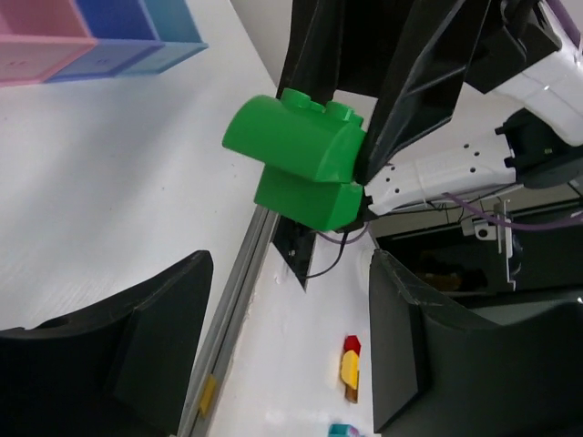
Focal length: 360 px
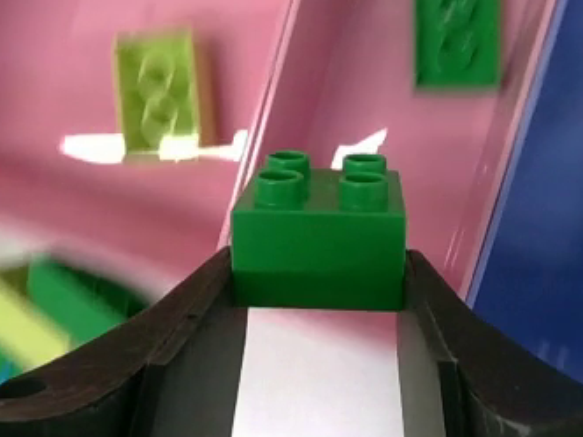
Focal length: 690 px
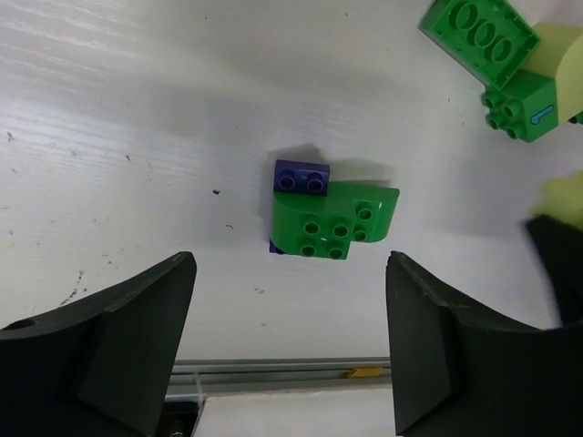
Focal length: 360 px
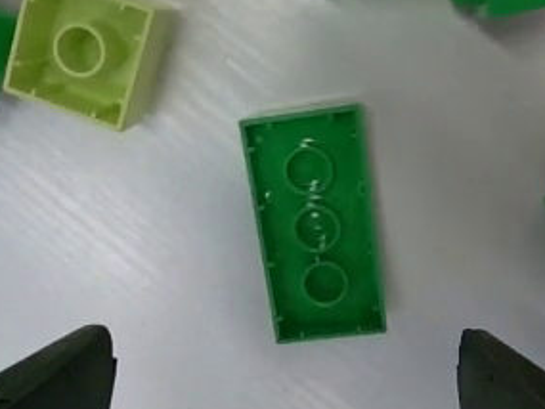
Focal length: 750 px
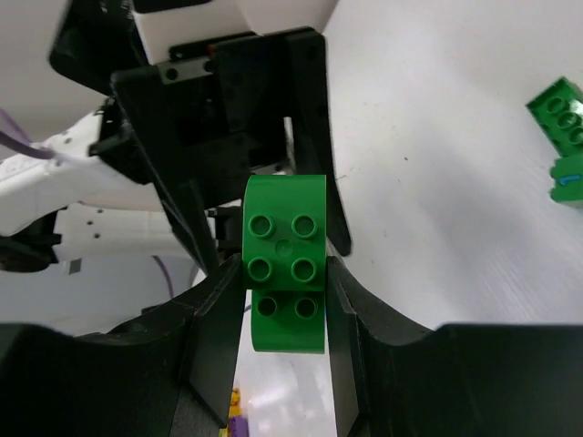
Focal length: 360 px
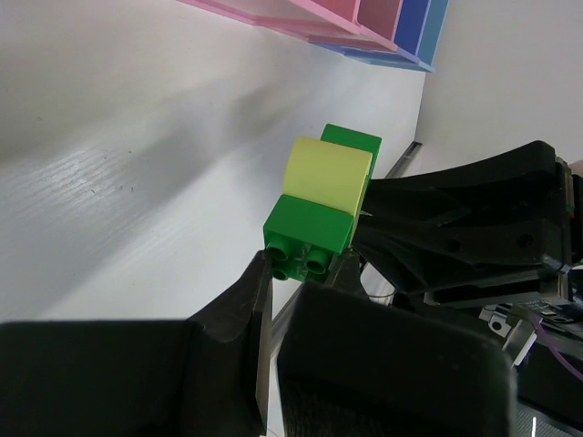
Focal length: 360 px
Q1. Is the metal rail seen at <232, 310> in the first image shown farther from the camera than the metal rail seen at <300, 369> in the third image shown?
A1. Yes.

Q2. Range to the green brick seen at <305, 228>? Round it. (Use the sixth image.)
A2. 5 inches.

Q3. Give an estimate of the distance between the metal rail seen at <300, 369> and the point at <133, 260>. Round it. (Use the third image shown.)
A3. 8 inches.

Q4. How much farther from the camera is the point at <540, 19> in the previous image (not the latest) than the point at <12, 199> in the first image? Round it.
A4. 2 inches.

